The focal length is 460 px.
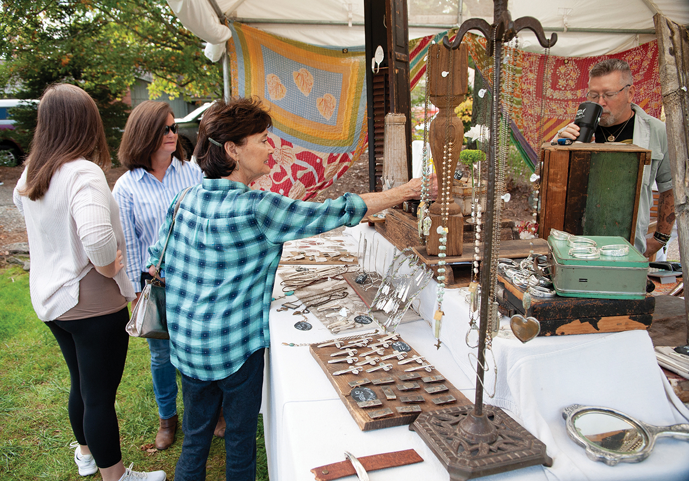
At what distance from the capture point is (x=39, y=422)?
2.76 m

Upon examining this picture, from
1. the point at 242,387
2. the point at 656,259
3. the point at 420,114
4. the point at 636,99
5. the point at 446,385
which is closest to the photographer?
the point at 446,385

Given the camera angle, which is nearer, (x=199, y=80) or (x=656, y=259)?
(x=656, y=259)

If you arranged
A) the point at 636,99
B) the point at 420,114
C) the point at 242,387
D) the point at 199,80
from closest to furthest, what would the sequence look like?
the point at 242,387, the point at 636,99, the point at 199,80, the point at 420,114

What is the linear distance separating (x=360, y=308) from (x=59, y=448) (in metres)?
1.90

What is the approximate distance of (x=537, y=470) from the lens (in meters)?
1.09

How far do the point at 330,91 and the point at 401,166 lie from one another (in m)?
2.50

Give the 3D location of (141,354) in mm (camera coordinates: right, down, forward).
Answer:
(-1589, 888, 3600)

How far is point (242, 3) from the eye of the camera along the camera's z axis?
13.1ft

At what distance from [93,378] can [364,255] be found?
4.51ft

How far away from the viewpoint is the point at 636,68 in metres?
4.71

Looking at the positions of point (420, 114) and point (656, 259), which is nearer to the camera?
point (656, 259)

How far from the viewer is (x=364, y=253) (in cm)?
246

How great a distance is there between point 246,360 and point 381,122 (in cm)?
169

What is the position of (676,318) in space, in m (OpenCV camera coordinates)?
(1.19, 0.28, 1.66)

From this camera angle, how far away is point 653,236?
240 centimetres

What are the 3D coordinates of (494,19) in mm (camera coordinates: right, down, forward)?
(304, -447, 931)

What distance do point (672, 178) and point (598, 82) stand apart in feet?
3.33

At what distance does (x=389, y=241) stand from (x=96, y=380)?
1454mm

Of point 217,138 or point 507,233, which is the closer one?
point 217,138

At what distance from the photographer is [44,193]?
66.9 inches

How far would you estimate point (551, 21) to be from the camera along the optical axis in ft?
14.6

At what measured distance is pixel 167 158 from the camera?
2375 mm
